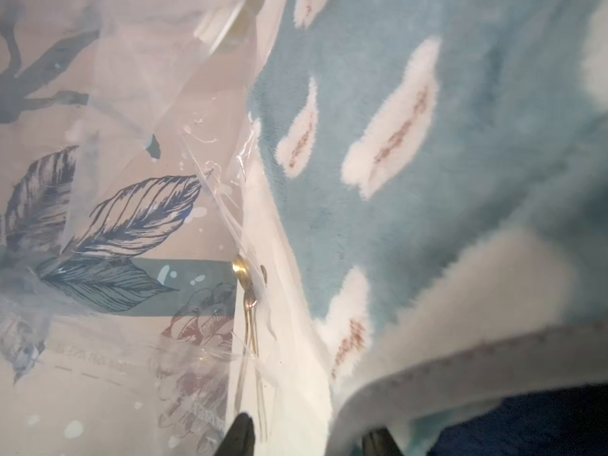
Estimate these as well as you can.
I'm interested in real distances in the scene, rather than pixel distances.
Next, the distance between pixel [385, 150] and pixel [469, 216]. 2.2 inches
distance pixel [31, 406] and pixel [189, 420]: 8.5 inches
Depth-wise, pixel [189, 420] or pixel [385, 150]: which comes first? pixel [385, 150]
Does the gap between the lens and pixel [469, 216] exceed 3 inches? yes
